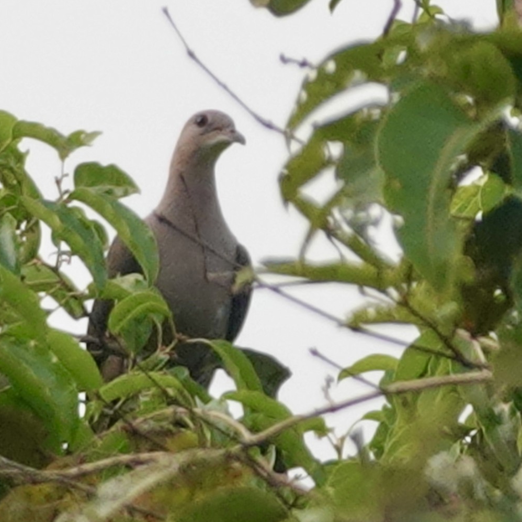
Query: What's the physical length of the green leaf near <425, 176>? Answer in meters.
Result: 0.19
